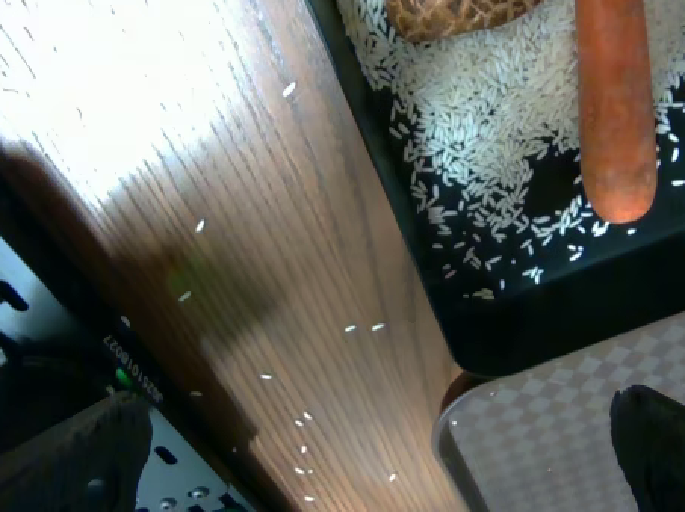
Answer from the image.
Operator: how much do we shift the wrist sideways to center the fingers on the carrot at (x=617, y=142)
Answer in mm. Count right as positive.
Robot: +91
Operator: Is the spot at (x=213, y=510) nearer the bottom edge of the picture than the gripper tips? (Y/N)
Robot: Y.
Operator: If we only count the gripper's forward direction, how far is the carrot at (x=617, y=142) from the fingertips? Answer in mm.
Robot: 114
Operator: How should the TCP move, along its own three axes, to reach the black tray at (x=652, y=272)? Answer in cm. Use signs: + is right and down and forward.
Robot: [+13.5, +4.9, +14.2]
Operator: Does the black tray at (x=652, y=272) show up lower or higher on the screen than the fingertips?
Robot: Higher.
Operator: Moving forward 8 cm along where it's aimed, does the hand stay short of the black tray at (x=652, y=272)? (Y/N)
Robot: Y.
